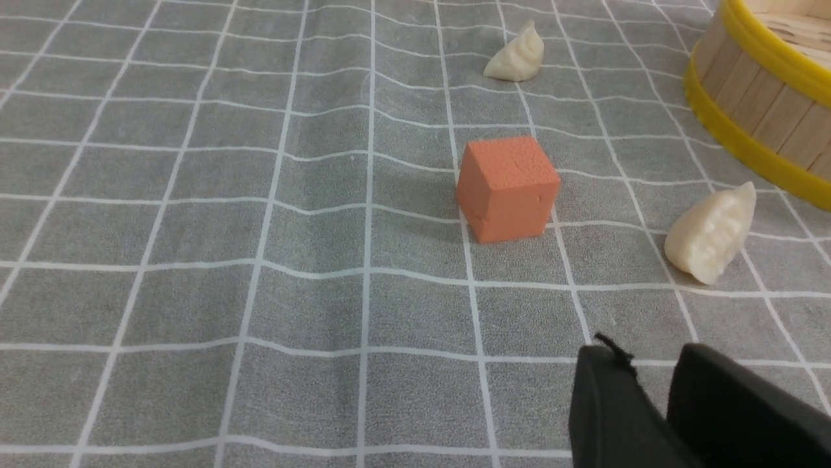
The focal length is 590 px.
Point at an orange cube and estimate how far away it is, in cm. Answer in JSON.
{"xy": [509, 179], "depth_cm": 26.7}
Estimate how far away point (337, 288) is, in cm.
25.3
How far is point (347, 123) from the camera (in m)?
0.329
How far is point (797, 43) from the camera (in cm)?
42.4
